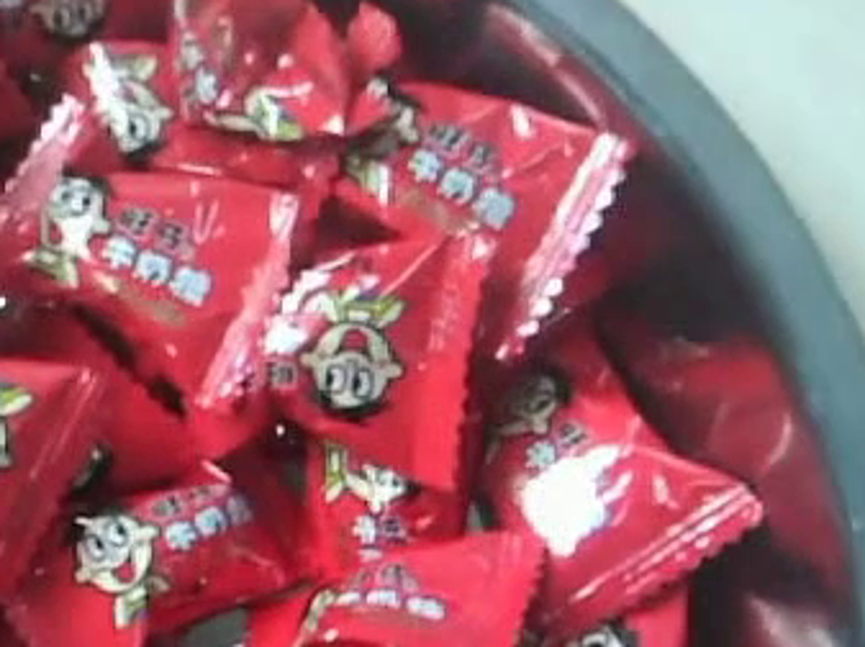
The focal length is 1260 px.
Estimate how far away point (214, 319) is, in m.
0.160
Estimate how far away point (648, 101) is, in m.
0.149
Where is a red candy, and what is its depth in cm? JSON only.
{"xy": [622, 509], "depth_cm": 15.8}
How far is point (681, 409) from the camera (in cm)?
16.8
